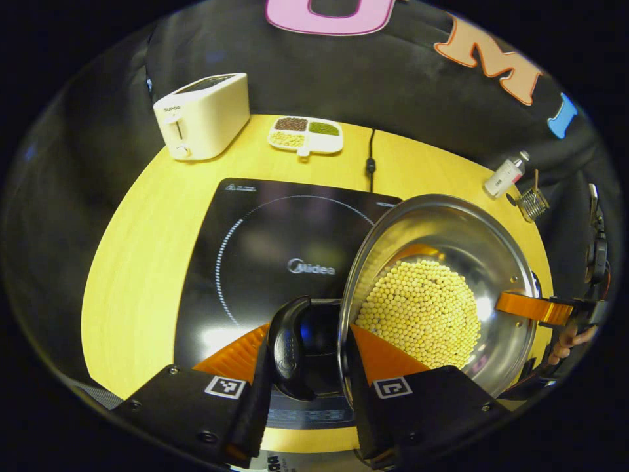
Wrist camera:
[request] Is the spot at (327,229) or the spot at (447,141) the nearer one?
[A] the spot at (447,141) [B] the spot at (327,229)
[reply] [B] the spot at (327,229)
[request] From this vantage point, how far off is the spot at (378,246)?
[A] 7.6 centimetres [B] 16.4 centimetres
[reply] [B] 16.4 centimetres
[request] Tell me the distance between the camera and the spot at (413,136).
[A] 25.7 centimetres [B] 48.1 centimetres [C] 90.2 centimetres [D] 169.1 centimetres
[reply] [B] 48.1 centimetres
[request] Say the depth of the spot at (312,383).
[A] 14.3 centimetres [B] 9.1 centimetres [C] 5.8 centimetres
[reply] [A] 14.3 centimetres
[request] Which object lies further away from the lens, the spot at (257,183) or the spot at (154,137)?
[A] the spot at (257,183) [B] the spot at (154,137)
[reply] [B] the spot at (154,137)
